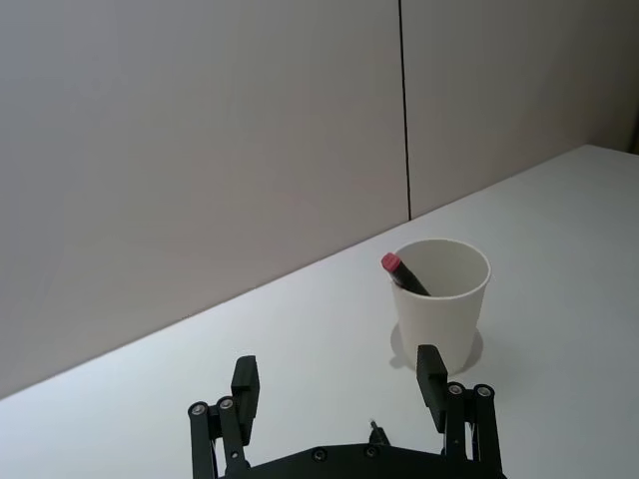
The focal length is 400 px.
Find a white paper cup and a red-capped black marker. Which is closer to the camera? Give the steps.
White paper cup: at (451, 268), depth ~ 37.8 cm
Red-capped black marker: at (402, 274), depth ~ 31.5 cm
Depths: 31.5 < 37.8
Closer to the camera: red-capped black marker
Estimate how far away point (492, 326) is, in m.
0.42
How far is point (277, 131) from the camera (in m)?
0.47
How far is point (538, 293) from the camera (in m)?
0.45
